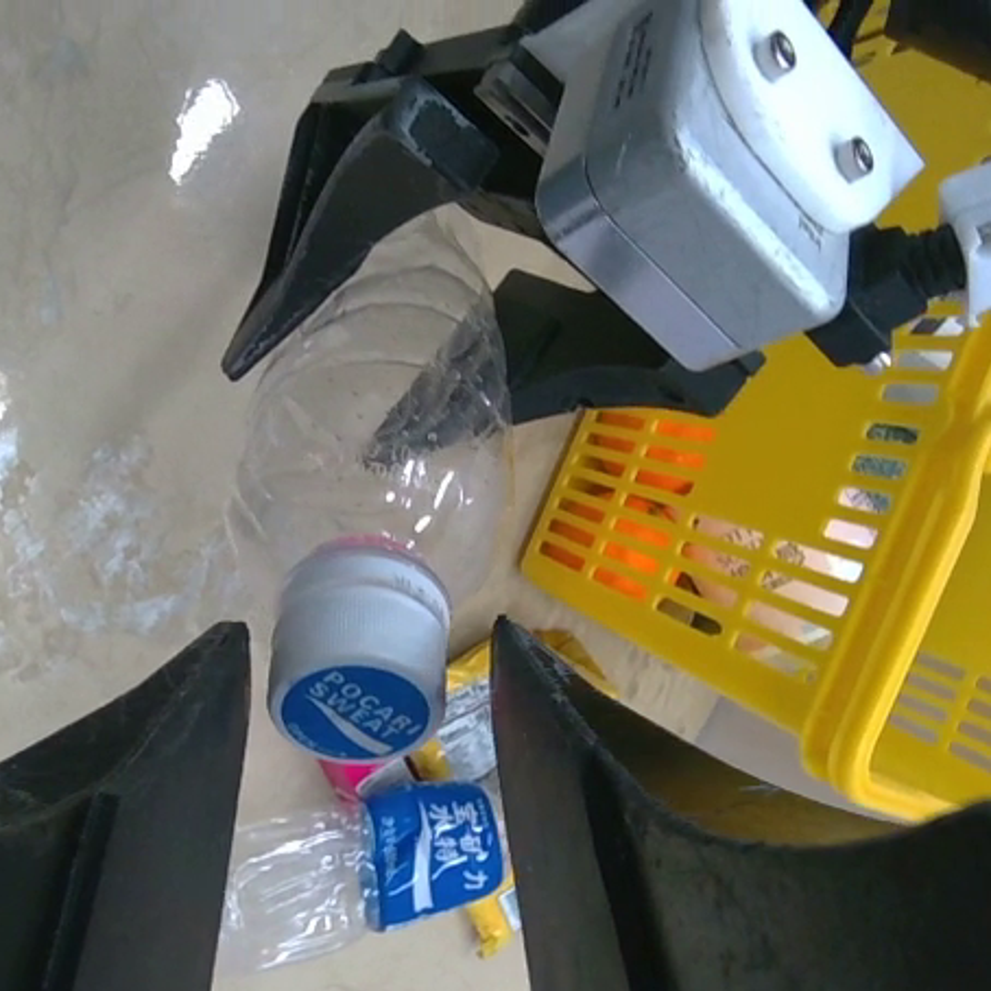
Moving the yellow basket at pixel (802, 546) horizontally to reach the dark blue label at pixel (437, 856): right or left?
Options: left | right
left
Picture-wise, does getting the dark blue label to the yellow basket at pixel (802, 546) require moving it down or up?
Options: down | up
up
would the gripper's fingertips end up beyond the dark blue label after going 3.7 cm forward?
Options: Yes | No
No
